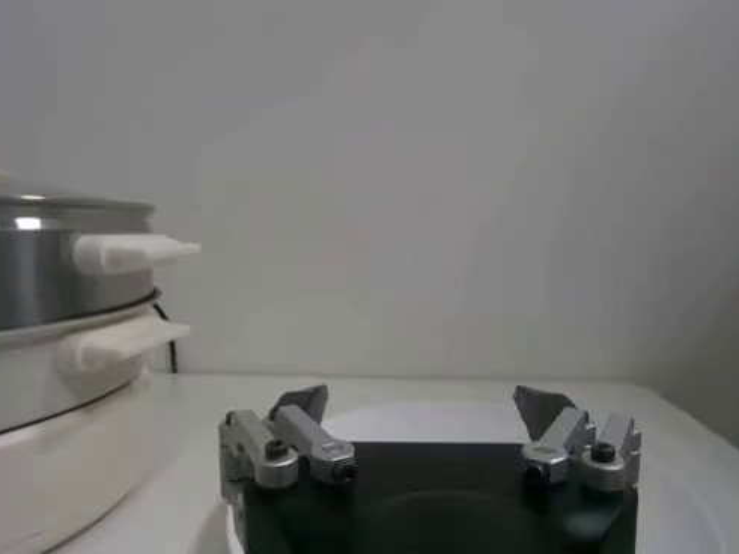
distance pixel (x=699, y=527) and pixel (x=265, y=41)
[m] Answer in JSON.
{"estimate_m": 0.657}
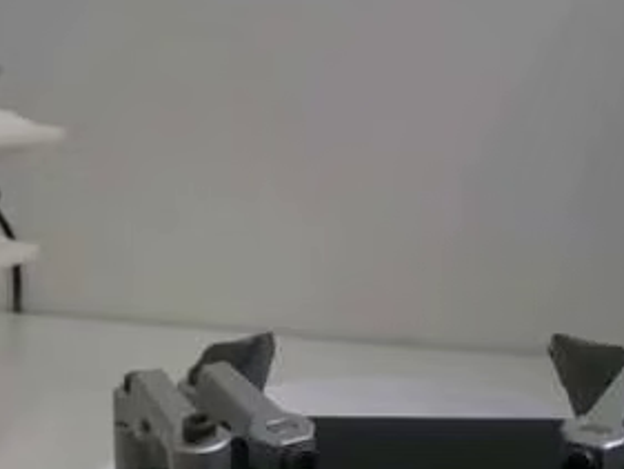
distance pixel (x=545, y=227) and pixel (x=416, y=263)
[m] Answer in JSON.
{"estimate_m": 0.121}
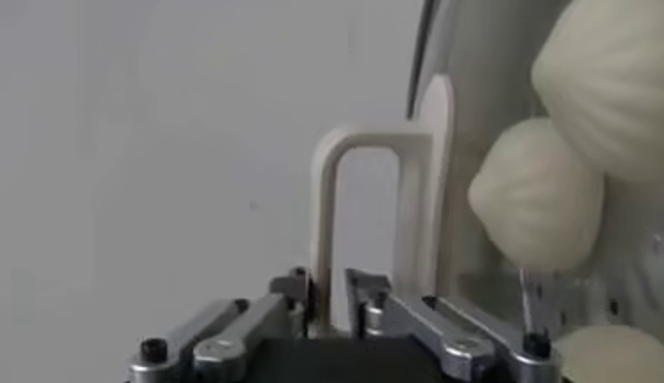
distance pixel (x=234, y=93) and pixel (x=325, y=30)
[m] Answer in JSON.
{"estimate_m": 0.097}
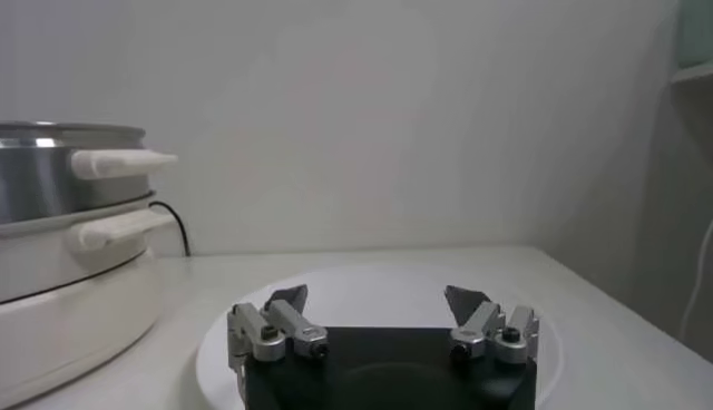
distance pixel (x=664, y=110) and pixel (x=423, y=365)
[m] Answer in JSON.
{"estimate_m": 0.700}
